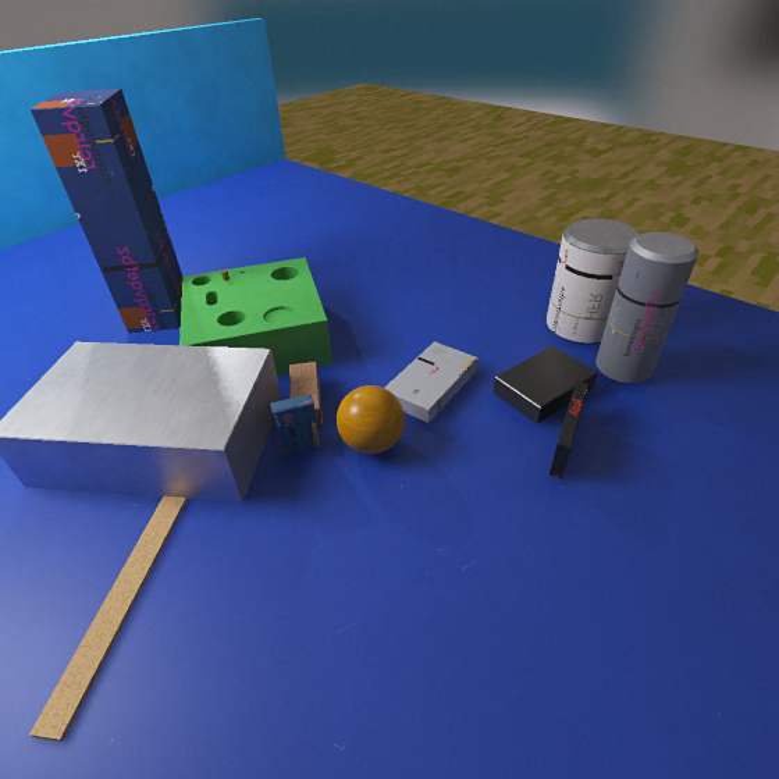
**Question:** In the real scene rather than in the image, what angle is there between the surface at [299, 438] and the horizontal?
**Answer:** 90 degrees.

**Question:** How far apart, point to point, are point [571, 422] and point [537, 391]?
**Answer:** 6.2cm.

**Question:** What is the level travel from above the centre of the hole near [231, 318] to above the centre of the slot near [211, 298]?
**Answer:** 5.0cm.

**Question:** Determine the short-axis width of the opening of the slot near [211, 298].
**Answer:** 1.2cm.

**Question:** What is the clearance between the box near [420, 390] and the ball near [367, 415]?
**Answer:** 2.1cm.

